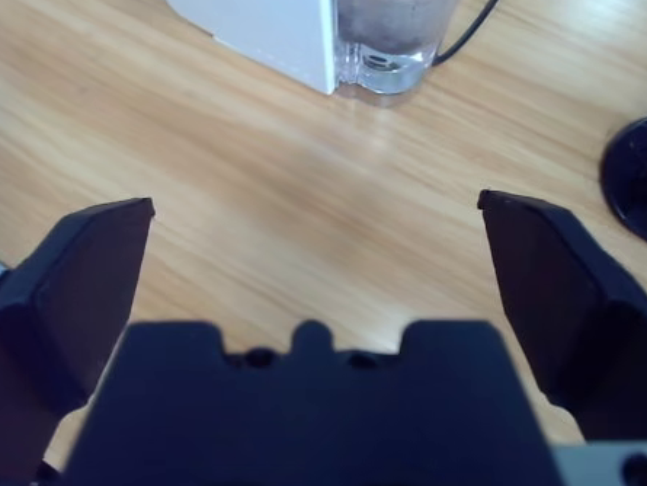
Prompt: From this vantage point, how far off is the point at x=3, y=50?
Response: 0.402m.

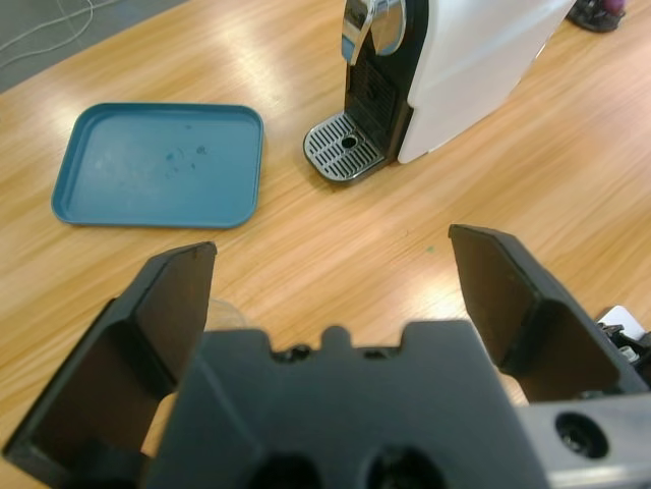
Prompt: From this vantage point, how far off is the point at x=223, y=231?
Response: 0.353m.

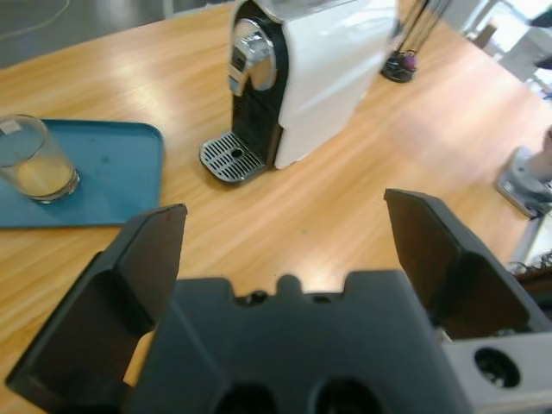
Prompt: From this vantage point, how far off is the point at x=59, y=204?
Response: 0.328m.

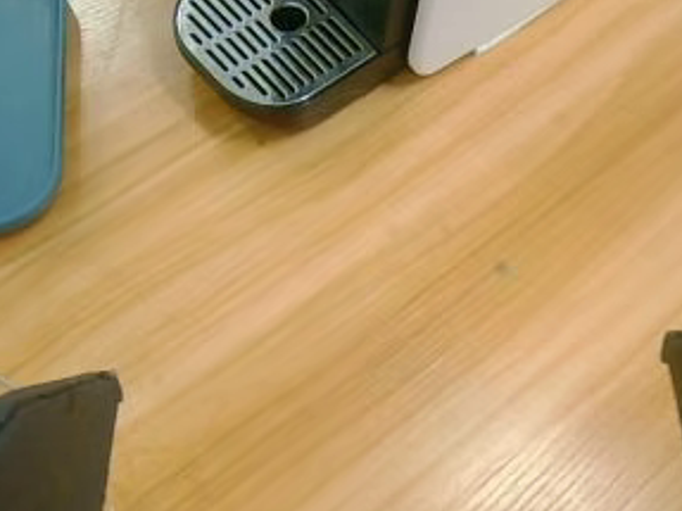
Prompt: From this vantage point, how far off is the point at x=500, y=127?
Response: 0.399m.

